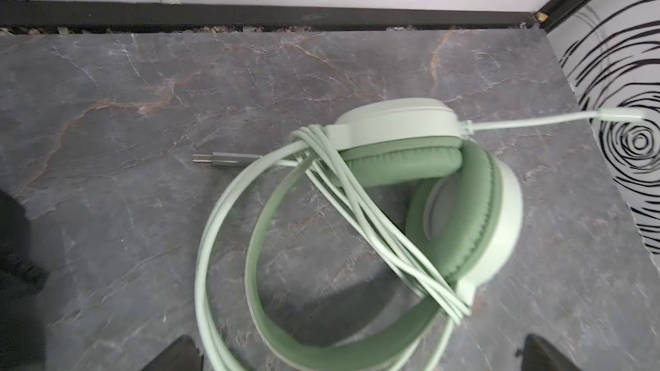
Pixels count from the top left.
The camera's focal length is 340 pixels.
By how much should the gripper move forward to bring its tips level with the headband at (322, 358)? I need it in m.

0.081 m

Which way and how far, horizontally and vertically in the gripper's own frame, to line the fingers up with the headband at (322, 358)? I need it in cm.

left by 2.3 cm, down by 11.9 cm

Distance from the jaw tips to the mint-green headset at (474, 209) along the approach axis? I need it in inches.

5.0 in

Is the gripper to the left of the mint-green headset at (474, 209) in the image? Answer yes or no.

yes

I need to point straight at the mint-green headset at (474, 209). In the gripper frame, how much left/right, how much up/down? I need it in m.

right by 0.077 m, down by 0.045 m

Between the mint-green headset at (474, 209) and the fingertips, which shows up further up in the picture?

the mint-green headset at (474, 209)

